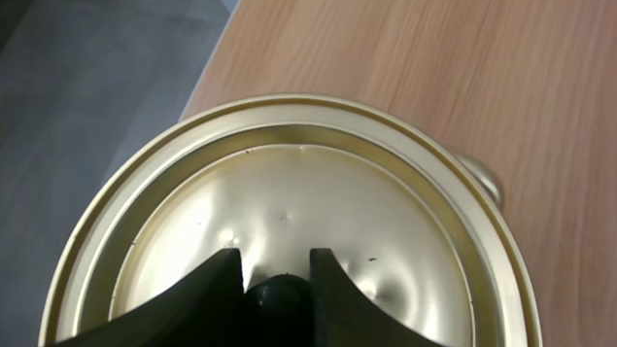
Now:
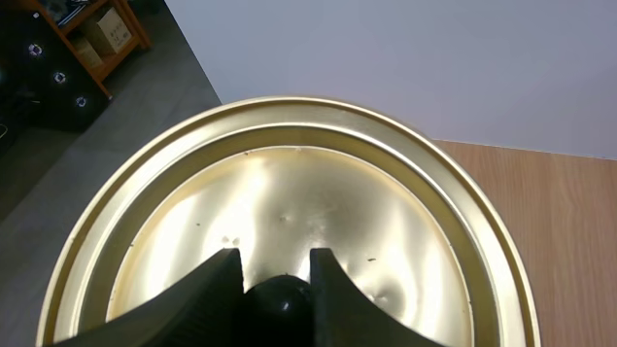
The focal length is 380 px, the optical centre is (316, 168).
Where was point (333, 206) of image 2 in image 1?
moved
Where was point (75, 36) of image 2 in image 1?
out of view
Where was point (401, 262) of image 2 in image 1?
moved
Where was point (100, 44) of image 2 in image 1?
out of view
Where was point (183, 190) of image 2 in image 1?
moved
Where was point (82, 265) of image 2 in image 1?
moved
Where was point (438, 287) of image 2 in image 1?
moved
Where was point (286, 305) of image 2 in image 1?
moved
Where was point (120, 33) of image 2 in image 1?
out of view
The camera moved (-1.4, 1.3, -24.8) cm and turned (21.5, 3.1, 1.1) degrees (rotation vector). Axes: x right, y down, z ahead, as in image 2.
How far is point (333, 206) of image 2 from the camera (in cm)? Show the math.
In image 1: it moved, so can't triangulate
Depth by eye ≈ 14.9 cm
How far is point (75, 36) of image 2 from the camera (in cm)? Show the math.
In image 1: out of view, so can't triangulate
Depth by eye ≈ 193.7 cm
